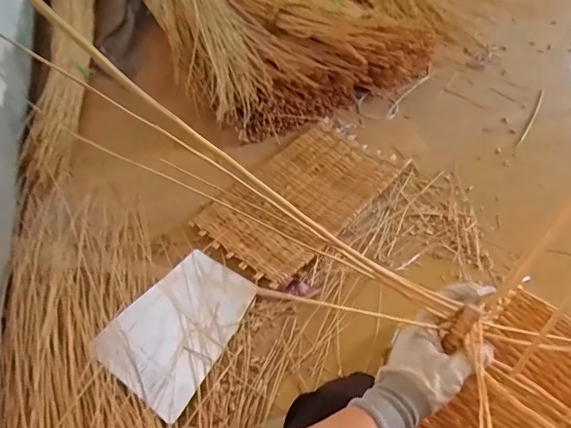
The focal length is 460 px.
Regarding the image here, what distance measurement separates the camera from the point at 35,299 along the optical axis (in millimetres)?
1021

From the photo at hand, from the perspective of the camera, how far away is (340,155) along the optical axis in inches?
52.27

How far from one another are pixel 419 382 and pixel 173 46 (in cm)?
142.0

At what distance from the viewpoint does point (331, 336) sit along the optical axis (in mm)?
1002

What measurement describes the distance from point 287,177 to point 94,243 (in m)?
0.534

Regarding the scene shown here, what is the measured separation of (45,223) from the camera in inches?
45.14

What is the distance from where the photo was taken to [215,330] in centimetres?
100.5

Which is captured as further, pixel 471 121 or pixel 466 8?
pixel 466 8

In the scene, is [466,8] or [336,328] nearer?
[336,328]

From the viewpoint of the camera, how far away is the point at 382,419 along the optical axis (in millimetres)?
415

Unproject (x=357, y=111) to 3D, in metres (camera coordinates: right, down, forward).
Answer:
(0.231, -0.332, 1.476)

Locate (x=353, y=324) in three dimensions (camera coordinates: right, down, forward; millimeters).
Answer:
(152, 245, 1018)

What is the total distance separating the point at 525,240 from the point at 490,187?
18.8 cm

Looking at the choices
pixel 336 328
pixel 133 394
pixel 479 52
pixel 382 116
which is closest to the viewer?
pixel 133 394

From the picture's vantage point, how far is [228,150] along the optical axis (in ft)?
4.597

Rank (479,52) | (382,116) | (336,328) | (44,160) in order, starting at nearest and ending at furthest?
(336,328)
(44,160)
(382,116)
(479,52)

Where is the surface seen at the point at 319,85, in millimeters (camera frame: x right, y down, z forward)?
(103, -393, 1404)

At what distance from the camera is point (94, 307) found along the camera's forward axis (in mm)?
1033

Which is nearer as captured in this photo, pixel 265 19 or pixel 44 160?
pixel 44 160

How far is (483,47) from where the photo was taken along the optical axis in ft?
5.304

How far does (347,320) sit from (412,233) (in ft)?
0.954

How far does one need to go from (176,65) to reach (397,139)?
2.451ft

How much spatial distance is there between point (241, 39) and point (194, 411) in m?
1.061
